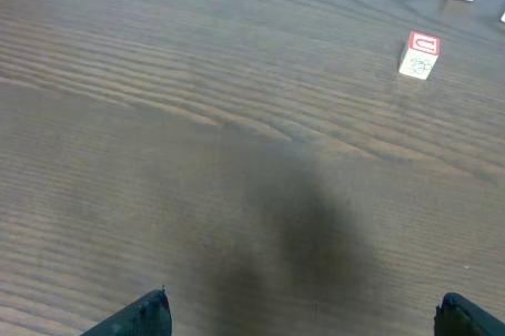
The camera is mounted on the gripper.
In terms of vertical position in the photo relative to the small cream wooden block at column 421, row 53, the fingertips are further down.
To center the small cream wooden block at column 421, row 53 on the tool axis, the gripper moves 0.112 meters to the right and 0.032 meters up.
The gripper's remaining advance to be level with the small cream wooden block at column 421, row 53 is 0.295 meters.
